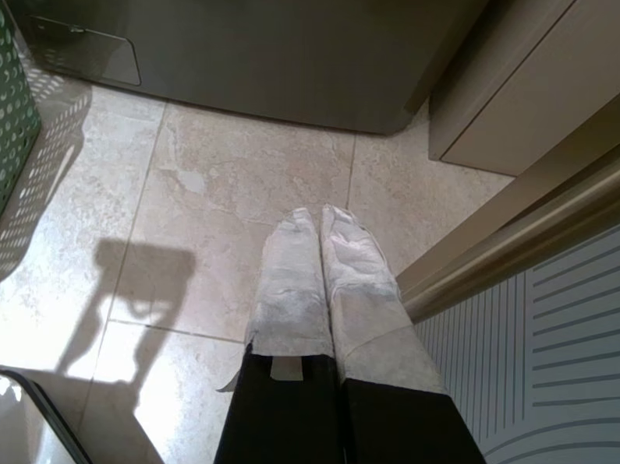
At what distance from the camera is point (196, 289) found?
2.345 ft

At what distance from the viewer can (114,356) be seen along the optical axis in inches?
26.16

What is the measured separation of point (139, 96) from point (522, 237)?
726mm

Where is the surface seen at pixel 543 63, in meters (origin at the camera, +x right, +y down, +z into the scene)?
(0.275, -0.201, 0.622)

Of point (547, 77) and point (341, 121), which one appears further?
point (341, 121)

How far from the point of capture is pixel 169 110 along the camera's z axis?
80.6 cm

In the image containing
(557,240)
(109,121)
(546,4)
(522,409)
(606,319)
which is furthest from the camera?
(109,121)

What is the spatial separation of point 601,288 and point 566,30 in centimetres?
41.7

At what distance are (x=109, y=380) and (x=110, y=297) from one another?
113 mm

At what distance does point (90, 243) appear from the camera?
711 mm

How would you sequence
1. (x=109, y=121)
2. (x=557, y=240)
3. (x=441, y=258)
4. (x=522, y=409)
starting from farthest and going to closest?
(x=109, y=121)
(x=441, y=258)
(x=522, y=409)
(x=557, y=240)

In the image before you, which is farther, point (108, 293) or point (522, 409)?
point (108, 293)

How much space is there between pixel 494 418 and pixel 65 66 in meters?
0.753

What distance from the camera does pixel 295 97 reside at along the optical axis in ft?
2.482

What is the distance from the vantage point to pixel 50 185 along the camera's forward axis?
730 mm

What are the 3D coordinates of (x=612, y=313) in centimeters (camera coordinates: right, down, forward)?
(14.8, 4.0, 25.8)

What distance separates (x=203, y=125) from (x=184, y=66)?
0.111 metres

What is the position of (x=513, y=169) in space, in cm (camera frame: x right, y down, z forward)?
(32.6, -10.2, 84.2)

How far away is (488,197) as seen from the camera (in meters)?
0.841

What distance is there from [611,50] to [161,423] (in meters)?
0.704

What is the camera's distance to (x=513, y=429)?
31.8 cm

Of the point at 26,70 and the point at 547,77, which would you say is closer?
the point at 547,77

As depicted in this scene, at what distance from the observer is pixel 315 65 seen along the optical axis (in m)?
0.689
